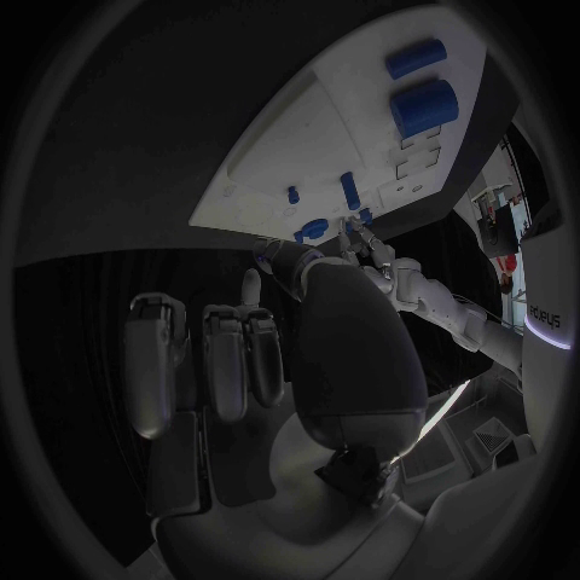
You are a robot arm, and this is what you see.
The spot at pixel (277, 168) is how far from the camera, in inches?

~6 inches

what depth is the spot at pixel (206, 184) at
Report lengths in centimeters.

~16 centimeters

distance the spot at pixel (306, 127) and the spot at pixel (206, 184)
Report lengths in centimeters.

~12 centimeters

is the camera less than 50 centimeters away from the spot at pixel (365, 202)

Yep

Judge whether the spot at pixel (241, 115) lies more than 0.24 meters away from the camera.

Nope

